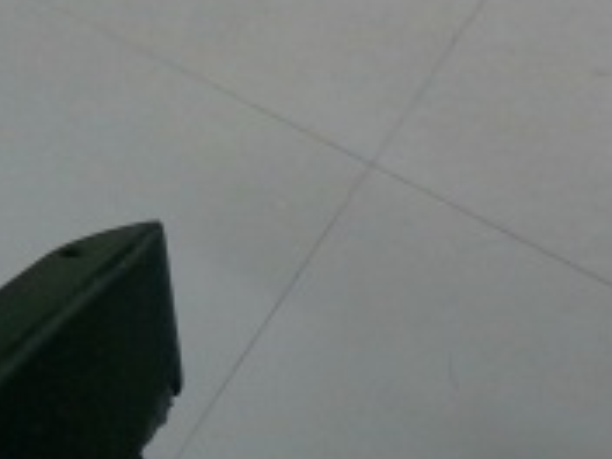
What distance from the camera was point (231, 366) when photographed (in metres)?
0.193

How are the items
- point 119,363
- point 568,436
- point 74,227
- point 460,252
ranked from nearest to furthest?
1. point 119,363
2. point 568,436
3. point 460,252
4. point 74,227

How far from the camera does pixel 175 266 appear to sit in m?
0.206

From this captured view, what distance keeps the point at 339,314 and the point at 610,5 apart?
115 mm

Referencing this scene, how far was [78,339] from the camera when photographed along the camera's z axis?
0.079 metres

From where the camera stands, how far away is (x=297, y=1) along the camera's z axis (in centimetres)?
22.9

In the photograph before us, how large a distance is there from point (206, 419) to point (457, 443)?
0.060 meters

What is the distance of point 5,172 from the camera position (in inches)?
9.08

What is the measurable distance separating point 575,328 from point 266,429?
7.7 cm

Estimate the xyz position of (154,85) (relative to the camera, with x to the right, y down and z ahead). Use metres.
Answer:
(-0.042, -0.041, 0.229)

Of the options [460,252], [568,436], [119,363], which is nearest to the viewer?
[119,363]

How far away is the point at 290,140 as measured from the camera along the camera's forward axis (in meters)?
0.212

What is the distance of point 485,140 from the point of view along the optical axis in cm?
19.7

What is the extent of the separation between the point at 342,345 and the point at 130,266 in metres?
0.105

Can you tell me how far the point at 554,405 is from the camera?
168mm

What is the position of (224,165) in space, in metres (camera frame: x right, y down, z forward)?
(-0.021, -0.017, 0.214)

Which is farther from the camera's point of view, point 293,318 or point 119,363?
point 293,318

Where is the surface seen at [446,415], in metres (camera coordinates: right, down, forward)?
(0.033, 0.043, 0.174)

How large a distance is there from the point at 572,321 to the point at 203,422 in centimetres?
9.1

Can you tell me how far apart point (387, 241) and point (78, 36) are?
0.117m

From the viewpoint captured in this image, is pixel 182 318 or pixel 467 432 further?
pixel 182 318

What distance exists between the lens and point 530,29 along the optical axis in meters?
0.205

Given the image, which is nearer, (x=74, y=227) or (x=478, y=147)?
(x=478, y=147)
